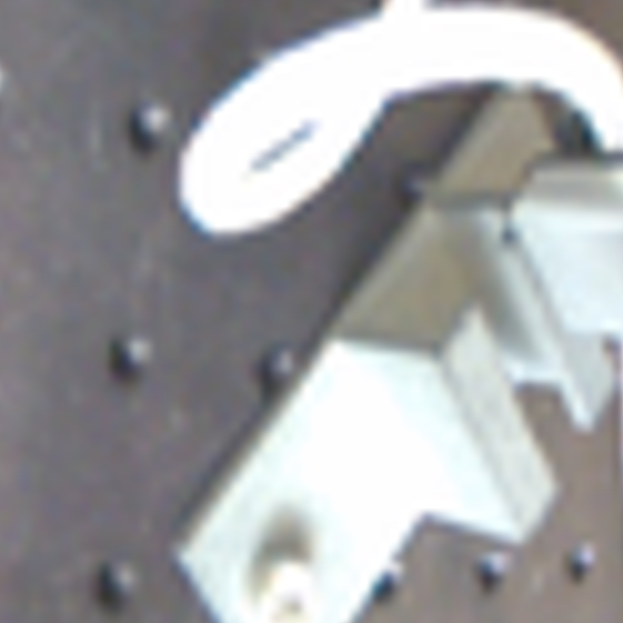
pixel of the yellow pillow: not found
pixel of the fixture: <386, 457>
